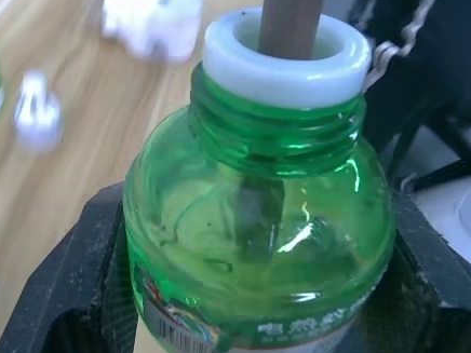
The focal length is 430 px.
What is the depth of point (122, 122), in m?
0.279
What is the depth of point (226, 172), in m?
0.061
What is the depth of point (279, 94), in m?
0.055
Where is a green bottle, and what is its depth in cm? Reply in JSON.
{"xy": [254, 300], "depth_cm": 5.9}
